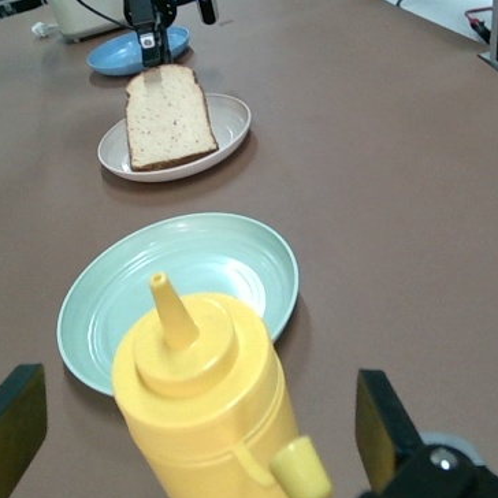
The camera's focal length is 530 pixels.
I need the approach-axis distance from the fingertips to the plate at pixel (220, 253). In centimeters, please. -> 31.1 cm from the fingertips.
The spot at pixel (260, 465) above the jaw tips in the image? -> No.
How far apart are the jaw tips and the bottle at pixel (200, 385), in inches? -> 0.4 in, roughly.
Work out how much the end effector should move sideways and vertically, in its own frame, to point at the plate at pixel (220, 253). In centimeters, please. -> Go 0.5 cm left and 3.5 cm down.
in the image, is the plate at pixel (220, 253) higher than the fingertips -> Yes.
